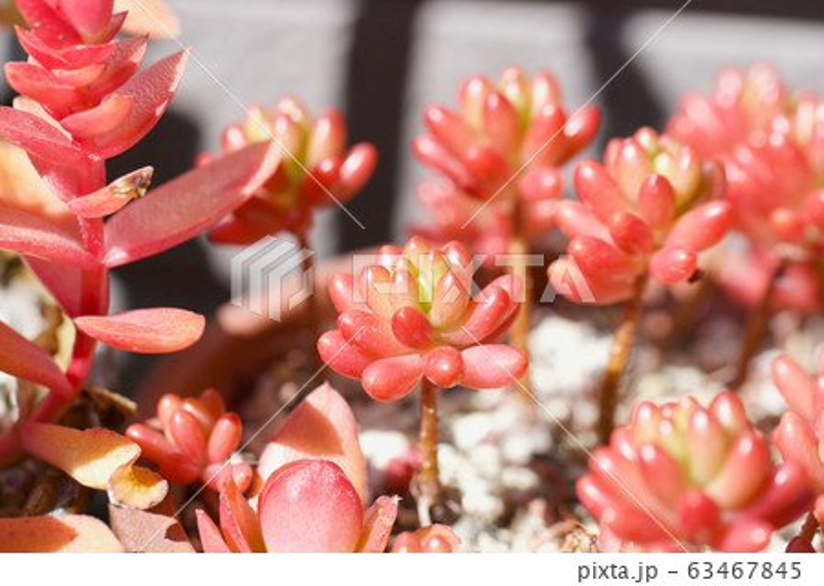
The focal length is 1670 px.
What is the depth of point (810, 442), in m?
0.212
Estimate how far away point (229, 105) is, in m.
0.359
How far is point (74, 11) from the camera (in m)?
0.208
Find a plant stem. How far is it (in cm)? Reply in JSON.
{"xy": [528, 295], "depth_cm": 27.6}
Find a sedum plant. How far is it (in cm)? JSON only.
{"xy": [500, 171], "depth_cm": 25.4}
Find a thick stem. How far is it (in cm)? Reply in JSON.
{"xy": [619, 359], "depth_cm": 25.4}
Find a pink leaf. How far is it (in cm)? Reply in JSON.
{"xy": [187, 204], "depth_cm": 23.7}
